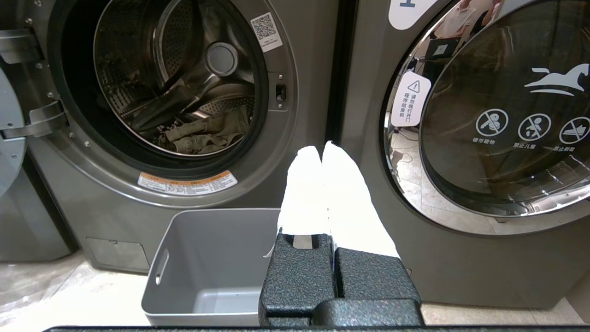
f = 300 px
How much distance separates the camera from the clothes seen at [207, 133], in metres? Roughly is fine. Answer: About 0.87 m
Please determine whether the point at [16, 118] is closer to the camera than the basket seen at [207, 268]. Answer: Yes
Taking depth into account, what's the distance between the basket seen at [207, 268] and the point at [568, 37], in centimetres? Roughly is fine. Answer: About 88 cm
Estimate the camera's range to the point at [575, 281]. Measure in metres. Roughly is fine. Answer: About 0.76 m
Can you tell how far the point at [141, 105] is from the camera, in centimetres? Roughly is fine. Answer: About 92 cm
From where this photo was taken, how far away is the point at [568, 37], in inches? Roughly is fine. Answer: About 18 in
